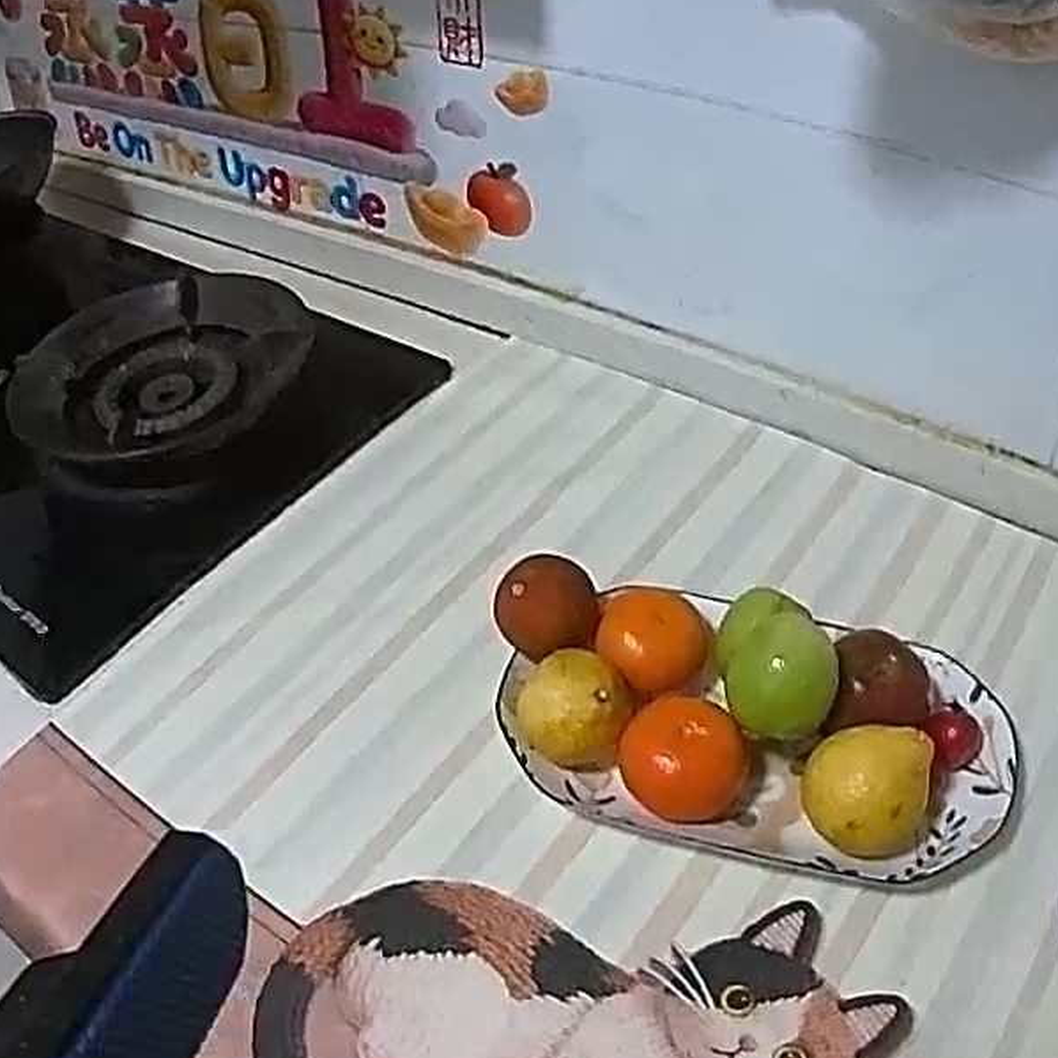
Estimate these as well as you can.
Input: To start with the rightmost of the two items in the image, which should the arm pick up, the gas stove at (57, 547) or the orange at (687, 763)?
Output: The orange
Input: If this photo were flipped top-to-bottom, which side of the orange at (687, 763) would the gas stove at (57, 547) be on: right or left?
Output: Left
